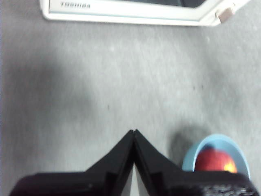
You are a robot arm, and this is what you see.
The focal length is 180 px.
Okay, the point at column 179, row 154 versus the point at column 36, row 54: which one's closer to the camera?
point at column 36, row 54
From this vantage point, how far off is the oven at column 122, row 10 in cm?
30
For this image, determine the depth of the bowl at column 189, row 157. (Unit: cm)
29
